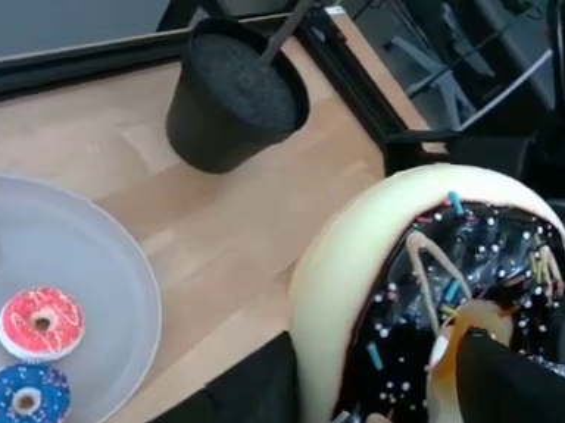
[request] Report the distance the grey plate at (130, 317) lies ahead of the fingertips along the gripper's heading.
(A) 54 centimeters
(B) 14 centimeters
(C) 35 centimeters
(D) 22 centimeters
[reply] (D) 22 centimeters
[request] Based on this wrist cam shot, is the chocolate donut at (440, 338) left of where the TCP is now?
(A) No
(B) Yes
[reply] (A) No
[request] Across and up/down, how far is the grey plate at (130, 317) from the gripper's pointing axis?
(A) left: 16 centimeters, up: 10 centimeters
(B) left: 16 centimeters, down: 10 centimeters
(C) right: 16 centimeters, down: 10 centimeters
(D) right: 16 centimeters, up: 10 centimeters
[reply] (B) left: 16 centimeters, down: 10 centimeters
